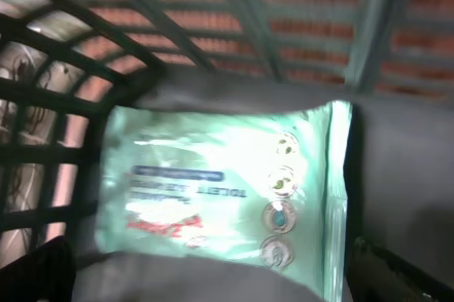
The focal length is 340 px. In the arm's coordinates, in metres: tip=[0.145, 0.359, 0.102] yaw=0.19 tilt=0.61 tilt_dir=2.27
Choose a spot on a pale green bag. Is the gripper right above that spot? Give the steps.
Pale green bag: at (222, 185)
Where the gripper would land: (248, 221)
Gap right in the image ≈ -0.012 m
Gap up in the image ≈ 0.017 m
Image right, in the arm's axes = (cos(yaw), sin(yaw)) = (cos(0.19), sin(0.19)) = (0.982, 0.189)
Image up, in the arm's axes = (-sin(yaw), cos(yaw)) = (-0.189, 0.982)
Move = gap right * image right + gap up * image up = -0.012 * (0.982, 0.189) + 0.017 * (-0.189, 0.982) = (-0.015, 0.014) m
Goal = tip + move = (0.145, 0.359) + (-0.015, 0.014) = (0.130, 0.373) m
Length of the move = sqrt((-0.015)^2 + 0.014^2) = 0.021 m
Lined up (within 0.02 m)? 0.021 >= 0.02, so no
